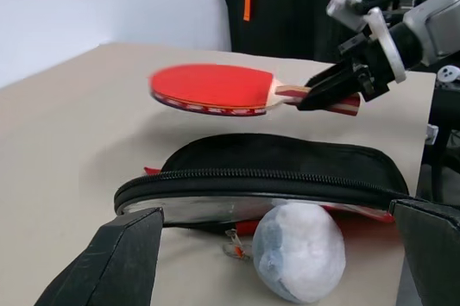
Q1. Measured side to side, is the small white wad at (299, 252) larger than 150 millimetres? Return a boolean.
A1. False

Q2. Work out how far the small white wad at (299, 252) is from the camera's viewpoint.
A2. Roughly 21.1 centimetres.

